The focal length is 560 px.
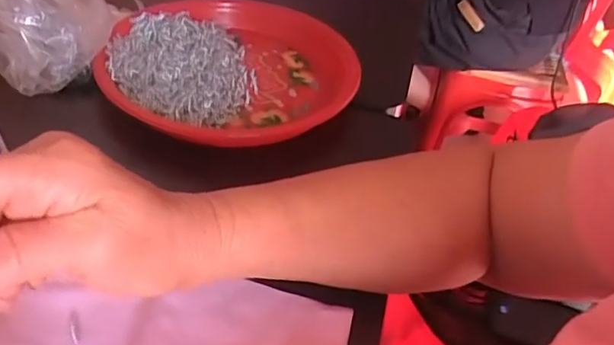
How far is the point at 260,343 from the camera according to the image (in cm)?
31.5

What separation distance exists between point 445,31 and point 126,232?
1093 millimetres

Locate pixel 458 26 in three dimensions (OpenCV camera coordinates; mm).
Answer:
(316, -307, 1190)

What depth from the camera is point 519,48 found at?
1204 millimetres

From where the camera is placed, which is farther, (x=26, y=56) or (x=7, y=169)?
(x=26, y=56)

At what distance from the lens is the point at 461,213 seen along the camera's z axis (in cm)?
34.1

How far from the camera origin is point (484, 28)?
1186 millimetres

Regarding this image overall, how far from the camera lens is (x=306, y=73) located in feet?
1.836

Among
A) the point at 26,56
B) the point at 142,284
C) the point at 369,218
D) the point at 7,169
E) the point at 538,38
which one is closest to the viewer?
the point at 7,169

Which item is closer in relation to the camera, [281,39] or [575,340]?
[575,340]

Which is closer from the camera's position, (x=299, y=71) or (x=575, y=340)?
(x=575, y=340)

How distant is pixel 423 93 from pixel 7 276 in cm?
129.7

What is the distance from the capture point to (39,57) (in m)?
0.450

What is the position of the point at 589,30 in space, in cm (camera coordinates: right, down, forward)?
(102.3, -51.8, 209.2)

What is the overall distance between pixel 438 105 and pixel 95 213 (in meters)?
1.191

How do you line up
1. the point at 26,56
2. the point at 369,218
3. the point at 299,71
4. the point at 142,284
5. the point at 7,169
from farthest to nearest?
the point at 299,71 > the point at 26,56 > the point at 369,218 > the point at 142,284 > the point at 7,169

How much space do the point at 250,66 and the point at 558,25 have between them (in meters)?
0.861

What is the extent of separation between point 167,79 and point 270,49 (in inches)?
5.73

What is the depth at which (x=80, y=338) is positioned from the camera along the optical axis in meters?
0.310

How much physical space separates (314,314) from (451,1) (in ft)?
3.378

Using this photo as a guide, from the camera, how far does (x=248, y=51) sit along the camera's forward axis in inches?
22.77

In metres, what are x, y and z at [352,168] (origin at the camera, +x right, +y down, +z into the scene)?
(0.029, -0.002, 0.360)

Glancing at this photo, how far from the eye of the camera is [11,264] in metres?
0.214
